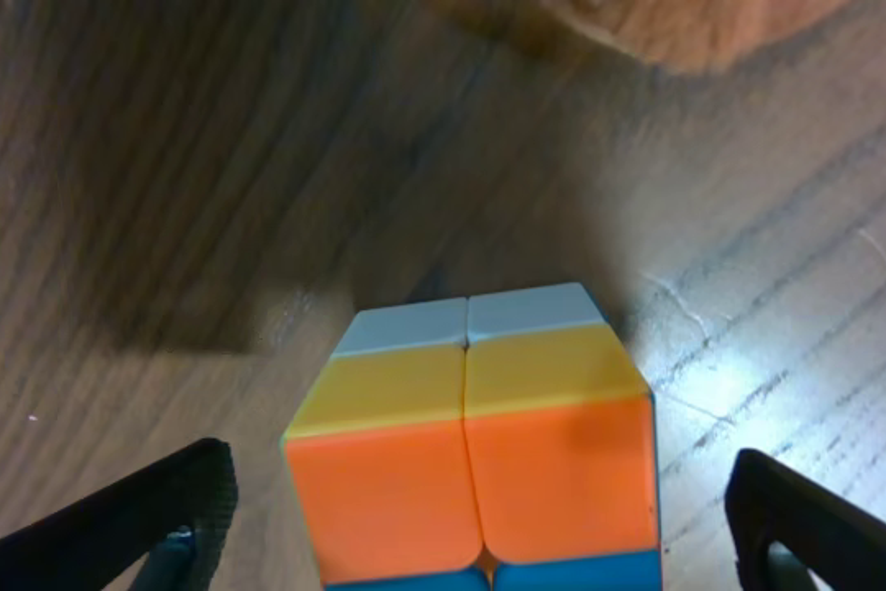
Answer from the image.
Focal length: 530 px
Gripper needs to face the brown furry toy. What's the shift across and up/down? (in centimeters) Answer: right by 4.1, then up by 7.4
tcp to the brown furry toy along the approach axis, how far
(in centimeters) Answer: 3.9
